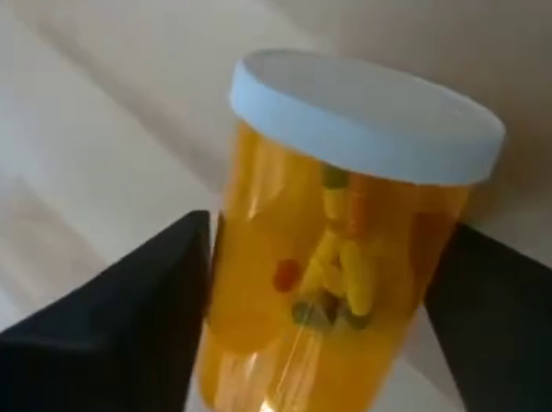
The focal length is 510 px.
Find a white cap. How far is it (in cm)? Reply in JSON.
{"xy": [374, 119], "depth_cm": 6.9}
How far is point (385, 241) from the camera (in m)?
0.075
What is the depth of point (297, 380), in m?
0.082
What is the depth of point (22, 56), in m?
0.145
